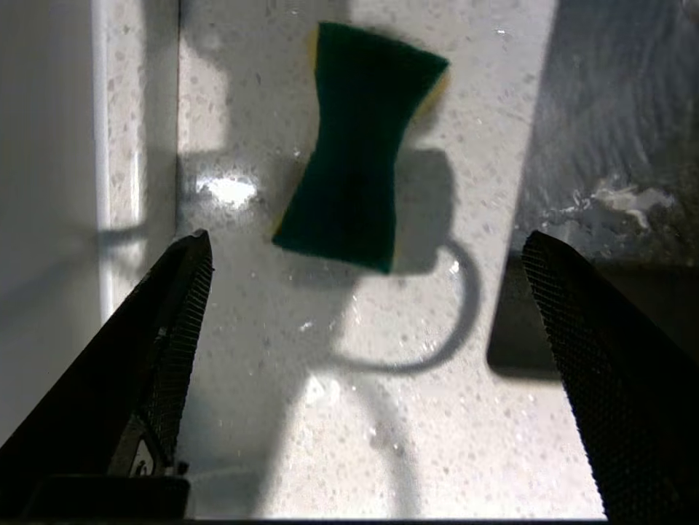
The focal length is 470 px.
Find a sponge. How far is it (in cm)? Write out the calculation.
Pixel: (378, 75)
Opposite edges: (330, 258), (385, 37)
Span in pixels = √((385 - 330)² + (258 - 37)²) = 228 px
Actual span ≈ 9.6 cm
Depth = focal length · actual span / span in pixels = 470 · 9.6 / 228 = 19.8 cm
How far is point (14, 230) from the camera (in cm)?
13.6
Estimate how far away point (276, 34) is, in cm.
19.2
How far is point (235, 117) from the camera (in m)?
0.199
